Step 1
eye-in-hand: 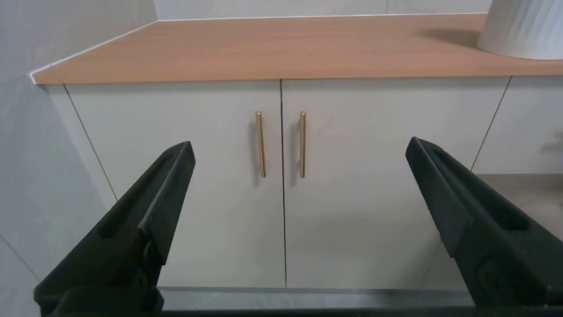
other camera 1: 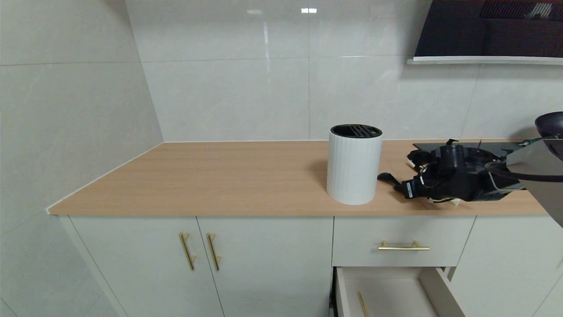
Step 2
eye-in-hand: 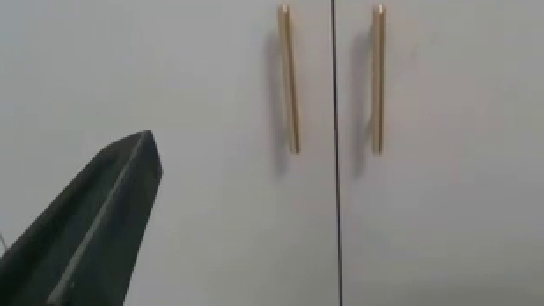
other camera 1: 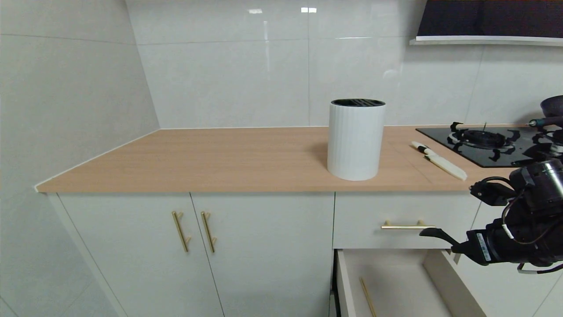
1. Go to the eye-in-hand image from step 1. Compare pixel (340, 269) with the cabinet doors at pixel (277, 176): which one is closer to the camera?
I'd say the cabinet doors at pixel (277, 176).
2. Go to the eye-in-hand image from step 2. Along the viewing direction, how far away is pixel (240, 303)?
69.8cm from the camera.
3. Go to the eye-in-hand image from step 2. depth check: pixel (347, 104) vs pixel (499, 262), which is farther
It's pixel (499, 262).
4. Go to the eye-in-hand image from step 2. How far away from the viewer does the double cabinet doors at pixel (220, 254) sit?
65.6cm, roughly.
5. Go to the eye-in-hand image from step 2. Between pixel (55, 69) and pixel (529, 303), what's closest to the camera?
Pixel (55, 69) is closest.
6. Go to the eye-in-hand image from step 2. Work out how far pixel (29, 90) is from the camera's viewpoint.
Its depth is about 56.5cm.
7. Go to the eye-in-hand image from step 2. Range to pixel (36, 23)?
52.7cm, roughly.
